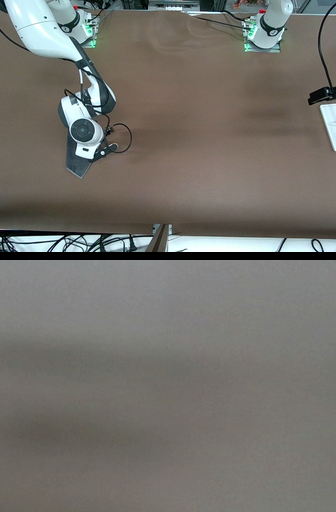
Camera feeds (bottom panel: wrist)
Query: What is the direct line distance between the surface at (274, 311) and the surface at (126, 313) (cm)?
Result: around 16.8 cm
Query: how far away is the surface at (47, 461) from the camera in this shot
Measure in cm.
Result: around 56.0 cm
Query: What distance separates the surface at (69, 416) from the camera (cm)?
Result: around 54.8 cm
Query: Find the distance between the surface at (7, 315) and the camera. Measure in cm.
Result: around 50.5 cm
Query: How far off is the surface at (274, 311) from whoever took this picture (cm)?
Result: around 55.1 cm
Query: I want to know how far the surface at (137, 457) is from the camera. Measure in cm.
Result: around 57.6 cm
